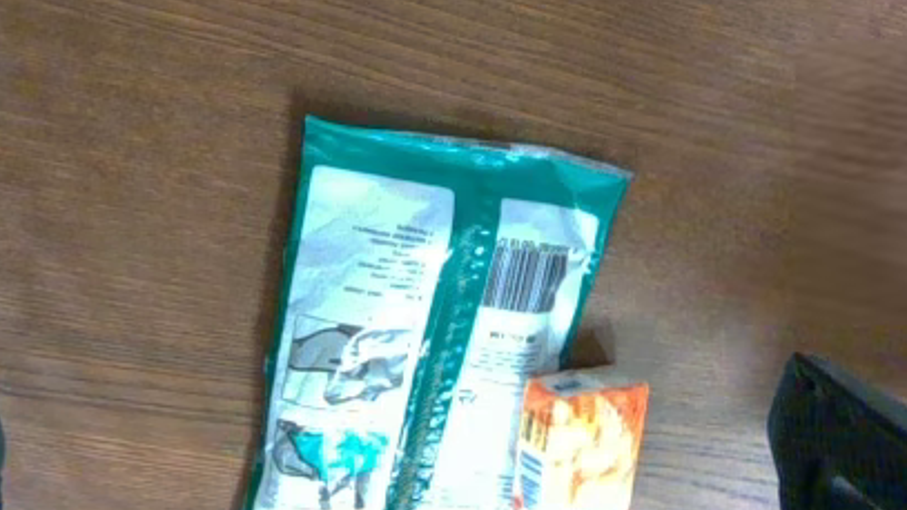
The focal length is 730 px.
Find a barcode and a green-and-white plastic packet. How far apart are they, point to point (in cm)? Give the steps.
Barcode: pixel (529, 263), depth ≈ 30.8 cm
Green-and-white plastic packet: pixel (449, 232), depth ≈ 29.9 cm
Difference in the image plane ≈ 3.8 cm
Depth difference = 30.8 − 29.9 = 0.9 cm
Total distance = √(difference in the image plane² + depth difference²) = √(3.8² + 0.9²) = 3.9 cm
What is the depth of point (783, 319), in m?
0.35
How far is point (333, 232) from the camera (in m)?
0.29
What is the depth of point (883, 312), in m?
0.35
